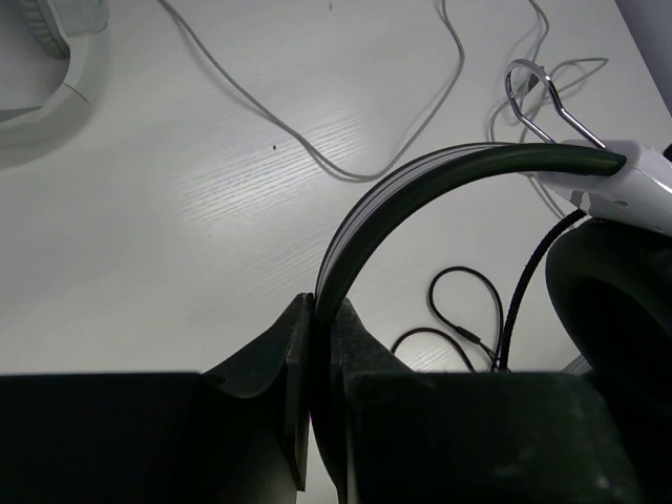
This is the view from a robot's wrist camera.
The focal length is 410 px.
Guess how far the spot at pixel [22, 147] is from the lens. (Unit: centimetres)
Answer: 34.6 centimetres.
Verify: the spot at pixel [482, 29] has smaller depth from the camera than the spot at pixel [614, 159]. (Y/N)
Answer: N.
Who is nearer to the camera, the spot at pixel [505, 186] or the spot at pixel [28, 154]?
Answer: The spot at pixel [28, 154].
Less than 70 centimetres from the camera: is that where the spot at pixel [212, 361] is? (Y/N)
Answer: Y.
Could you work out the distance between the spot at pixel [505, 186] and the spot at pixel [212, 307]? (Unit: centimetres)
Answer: 37.0 centimetres.
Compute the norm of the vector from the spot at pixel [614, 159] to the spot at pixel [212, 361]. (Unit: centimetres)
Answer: 34.6 centimetres.
